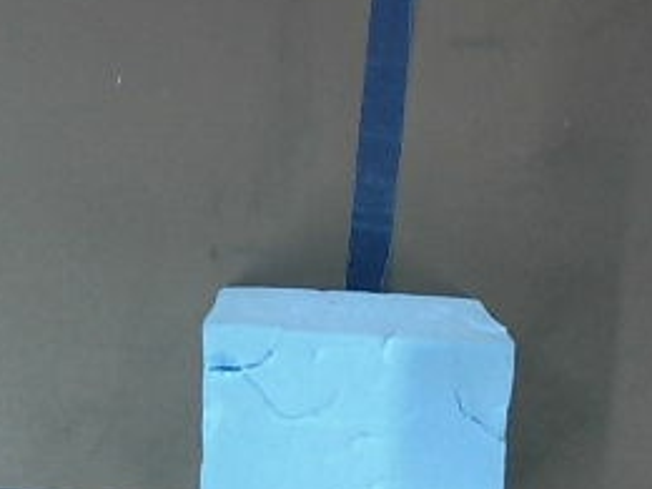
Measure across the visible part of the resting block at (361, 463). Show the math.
Actual size ≈ 5.9 cm
Edge pixels: (205, 456), (503, 471)
Apparent size = √((503 − 205)² + (471 − 456)²) = 298 px
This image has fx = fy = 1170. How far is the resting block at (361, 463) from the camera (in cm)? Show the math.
Distance from the camera = focal length × actual size ÷ apparent size = 1170 × 5.9 ÷ 298 = 23.2 cm
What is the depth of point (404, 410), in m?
0.231
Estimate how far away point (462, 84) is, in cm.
27.5
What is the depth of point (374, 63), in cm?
27.5
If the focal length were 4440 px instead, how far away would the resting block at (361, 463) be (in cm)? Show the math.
Distance from the camera = focal length × actual size ÷ apparent size = 4440 × 5.9 ÷ 298 = 87.9 cm
